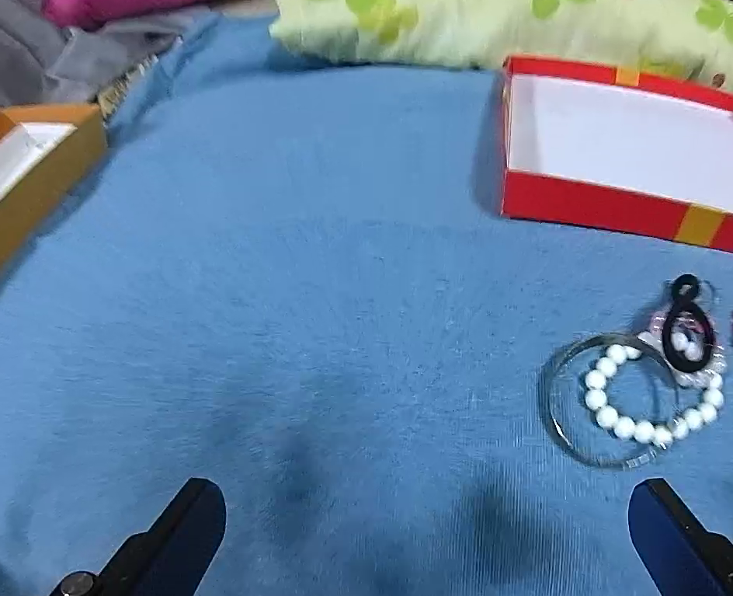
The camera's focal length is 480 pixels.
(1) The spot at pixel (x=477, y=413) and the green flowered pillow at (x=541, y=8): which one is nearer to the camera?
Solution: the spot at pixel (x=477, y=413)
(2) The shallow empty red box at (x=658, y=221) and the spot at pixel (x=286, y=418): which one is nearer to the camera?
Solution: the spot at pixel (x=286, y=418)
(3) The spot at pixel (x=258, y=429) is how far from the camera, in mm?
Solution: 208 mm
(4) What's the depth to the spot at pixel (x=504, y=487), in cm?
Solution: 17.5 cm
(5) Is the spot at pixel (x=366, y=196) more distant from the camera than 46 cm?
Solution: no
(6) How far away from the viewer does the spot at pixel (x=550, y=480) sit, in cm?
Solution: 17.4 cm
